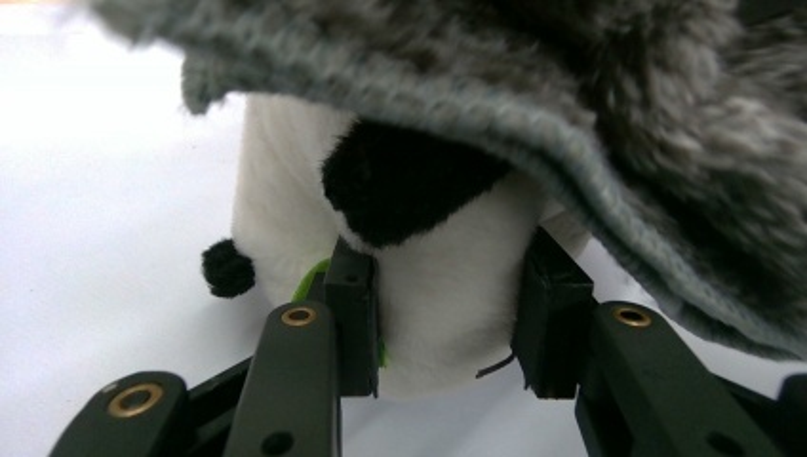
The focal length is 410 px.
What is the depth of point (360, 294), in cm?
7.6
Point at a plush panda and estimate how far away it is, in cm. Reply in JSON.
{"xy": [429, 204], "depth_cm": 7.6}
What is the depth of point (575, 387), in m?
0.08
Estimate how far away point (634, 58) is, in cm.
6.4
